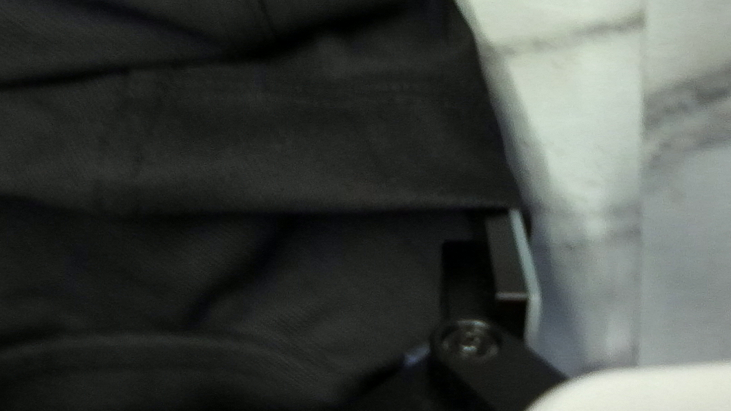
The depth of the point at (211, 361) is 6.8 inches.
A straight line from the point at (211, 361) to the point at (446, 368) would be 3.4 inches long.
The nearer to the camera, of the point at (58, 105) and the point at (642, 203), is the point at (58, 105).
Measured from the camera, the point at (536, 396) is 3.7 inches away.
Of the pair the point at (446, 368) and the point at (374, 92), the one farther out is the point at (374, 92).
